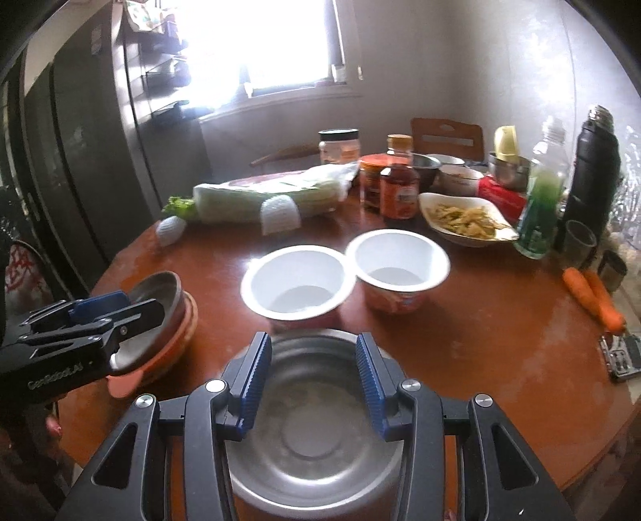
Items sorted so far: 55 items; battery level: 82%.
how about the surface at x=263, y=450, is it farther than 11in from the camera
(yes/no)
no

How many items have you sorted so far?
55 items

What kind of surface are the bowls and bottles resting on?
a reddish-brown table

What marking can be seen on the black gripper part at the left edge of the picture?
white lettering

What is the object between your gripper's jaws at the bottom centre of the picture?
a metal bowl

